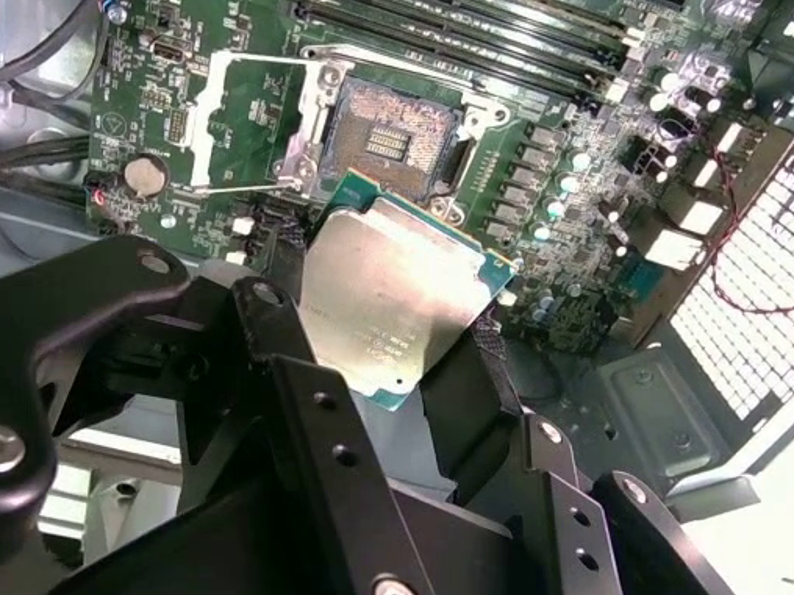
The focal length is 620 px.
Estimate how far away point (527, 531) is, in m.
0.093
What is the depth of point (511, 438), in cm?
12.0
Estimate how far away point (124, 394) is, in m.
0.107
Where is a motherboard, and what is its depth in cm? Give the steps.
Position in the image: (560, 110)
Opposite edges: (91, 160), (741, 160)
Size in the image = 741 − 91 = 650 px
Physical size ≈ 31.9 cm
Distance = focal length × physical size ÷ size in the image = 620 × 31.9 ÷ 650 = 30.4 cm
